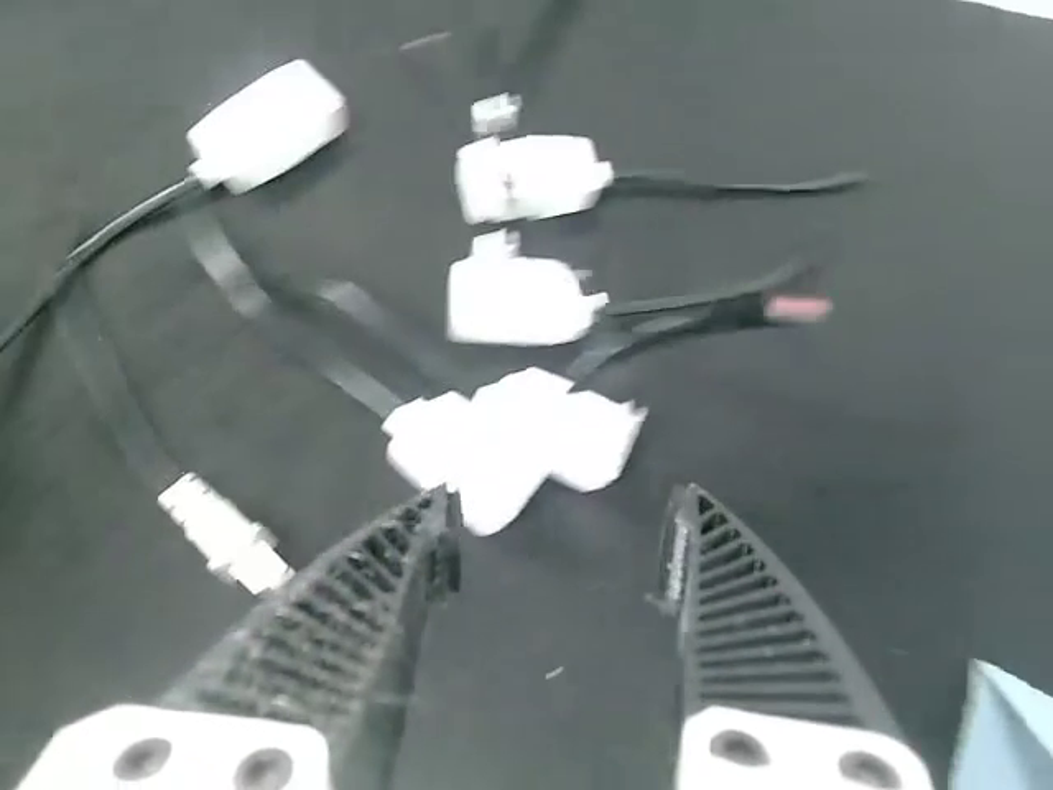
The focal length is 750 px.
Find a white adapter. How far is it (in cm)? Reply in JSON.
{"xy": [264, 124], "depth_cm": 29.9}
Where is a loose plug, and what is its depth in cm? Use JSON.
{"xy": [222, 530], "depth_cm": 26.6}
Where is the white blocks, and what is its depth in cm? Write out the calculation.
Position in the image: (514, 300)
Edges: (446, 288), (583, 288)
Apparent span = 583 − 446 = 137 px
True span ≈ 5.7 cm
Distance = focal length × true span ÷ apparent span = 750 × 5.7 ÷ 137 = 31.2 cm
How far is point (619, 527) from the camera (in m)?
0.286
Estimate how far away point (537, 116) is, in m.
0.331
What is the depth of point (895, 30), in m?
0.373
